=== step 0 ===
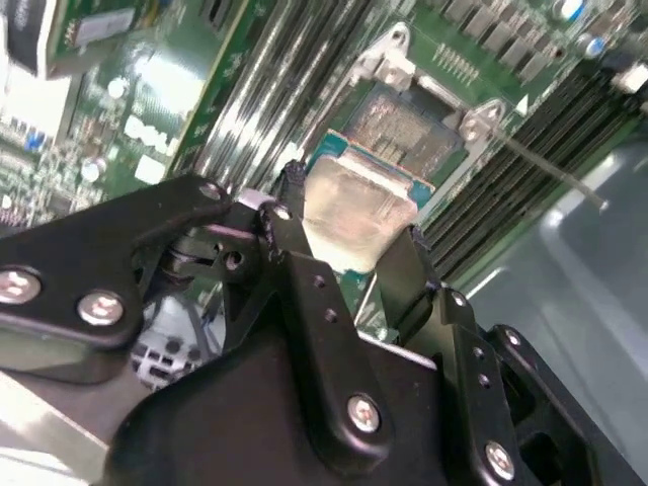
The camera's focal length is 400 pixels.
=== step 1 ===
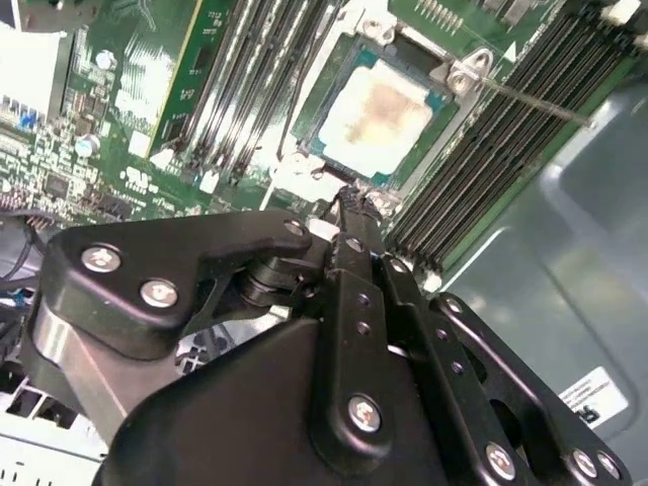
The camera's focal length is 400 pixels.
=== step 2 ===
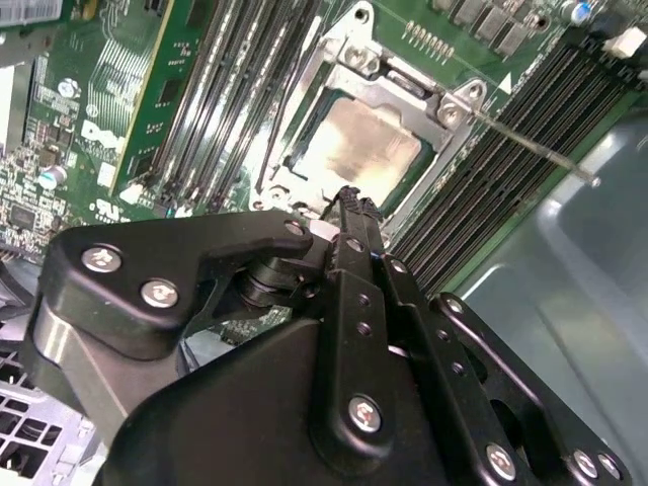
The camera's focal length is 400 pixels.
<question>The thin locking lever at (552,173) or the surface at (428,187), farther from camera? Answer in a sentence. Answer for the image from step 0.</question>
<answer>Of the pair the thin locking lever at (552,173) and the surface at (428,187), the one farther out is the thin locking lever at (552,173).</answer>
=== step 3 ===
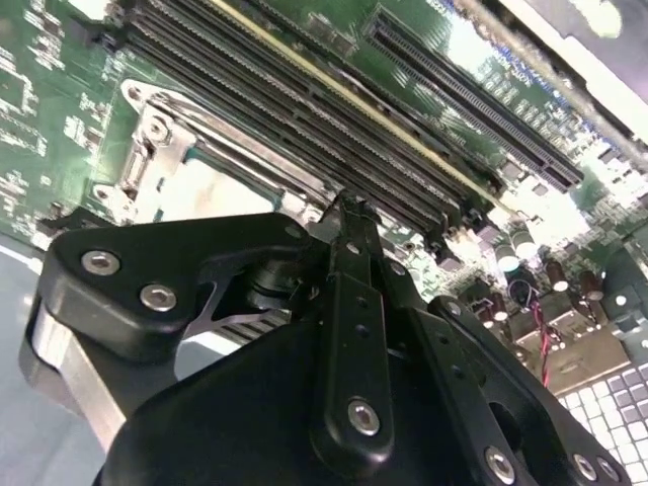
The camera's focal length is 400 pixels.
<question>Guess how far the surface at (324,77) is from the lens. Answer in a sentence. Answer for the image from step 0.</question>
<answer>Looking through the camera, the surface at (324,77) is about 17.4 cm away.</answer>
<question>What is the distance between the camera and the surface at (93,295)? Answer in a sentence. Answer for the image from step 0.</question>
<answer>The z-distance from the camera to the surface at (93,295) is 6.2 cm.</answer>
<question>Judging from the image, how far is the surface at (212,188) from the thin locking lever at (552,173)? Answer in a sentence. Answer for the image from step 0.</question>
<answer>The surface at (212,188) and the thin locking lever at (552,173) are 17.1 cm apart.</answer>
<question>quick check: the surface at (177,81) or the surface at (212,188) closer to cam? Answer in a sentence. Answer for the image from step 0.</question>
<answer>Between the surface at (177,81) and the surface at (212,188), the lens is nearest to the surface at (212,188).</answer>
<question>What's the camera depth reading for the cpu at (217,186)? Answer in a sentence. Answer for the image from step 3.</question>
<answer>The range from the camera to the cpu at (217,186) is 16.1 cm.</answer>
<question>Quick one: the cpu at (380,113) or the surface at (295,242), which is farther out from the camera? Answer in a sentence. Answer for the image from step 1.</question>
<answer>Looking at the surface at (295,242) and the cpu at (380,113), the one further back is the cpu at (380,113).</answer>
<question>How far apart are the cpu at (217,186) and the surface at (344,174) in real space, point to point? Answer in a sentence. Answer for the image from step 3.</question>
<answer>A straight line from the cpu at (217,186) to the surface at (344,174) would be 5.1 cm long.</answer>
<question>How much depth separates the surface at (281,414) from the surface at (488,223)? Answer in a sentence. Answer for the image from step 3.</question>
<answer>Depth-wise, the surface at (488,223) exceeds the surface at (281,414) by 8.0 cm.</answer>
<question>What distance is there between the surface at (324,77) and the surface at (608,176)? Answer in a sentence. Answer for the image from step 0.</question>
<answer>The straight-line distance between the surface at (324,77) and the surface at (608,176) is 14.7 cm.</answer>
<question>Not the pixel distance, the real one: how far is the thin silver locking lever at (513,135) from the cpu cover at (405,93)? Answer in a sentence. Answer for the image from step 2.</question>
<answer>The vector from the thin silver locking lever at (513,135) to the cpu cover at (405,93) has a length of 5.4 cm.</answer>
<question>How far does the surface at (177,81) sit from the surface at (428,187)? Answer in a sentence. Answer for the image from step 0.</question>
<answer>The distance from the surface at (428,187) to the surface at (177,81) is 11.9 cm.</answer>
